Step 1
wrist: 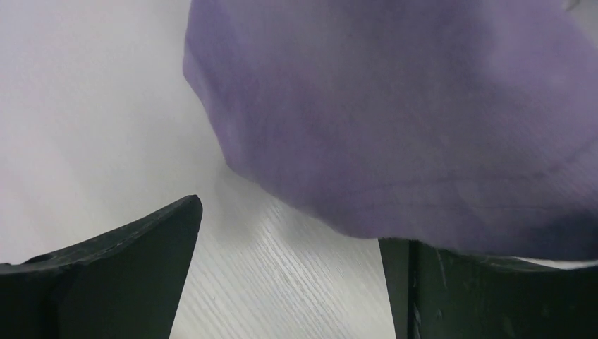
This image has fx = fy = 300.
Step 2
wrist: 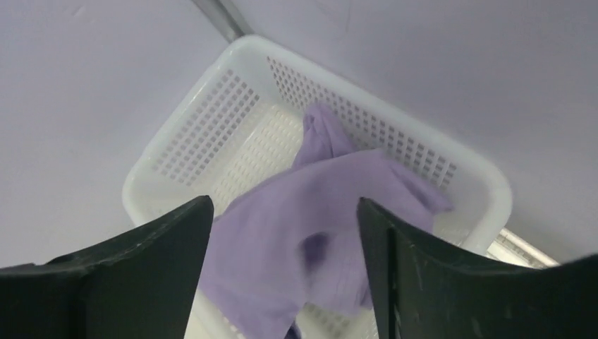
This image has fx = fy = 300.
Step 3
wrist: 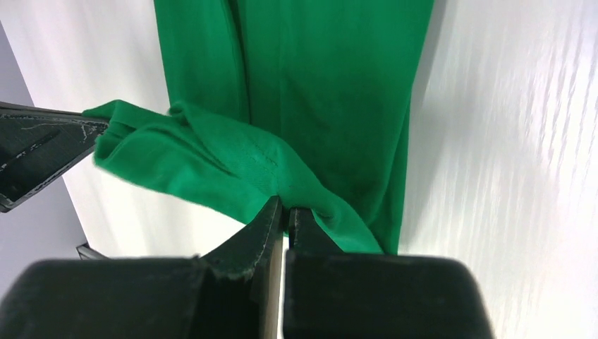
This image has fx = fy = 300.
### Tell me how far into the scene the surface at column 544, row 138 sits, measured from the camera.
About 15.3 centimeters

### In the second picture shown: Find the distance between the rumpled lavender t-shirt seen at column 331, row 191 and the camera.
About 29.4 centimeters

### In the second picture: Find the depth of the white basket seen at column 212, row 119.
About 39.6 centimeters

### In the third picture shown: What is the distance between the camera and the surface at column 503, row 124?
About 16.1 centimeters

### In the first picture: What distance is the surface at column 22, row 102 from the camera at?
About 18.2 centimeters

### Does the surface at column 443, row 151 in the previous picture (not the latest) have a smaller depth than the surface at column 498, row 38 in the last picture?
No

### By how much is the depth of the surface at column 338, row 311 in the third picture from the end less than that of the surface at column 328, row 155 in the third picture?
4.1 centimeters

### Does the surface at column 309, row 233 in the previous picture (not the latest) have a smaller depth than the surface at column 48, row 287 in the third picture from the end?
No

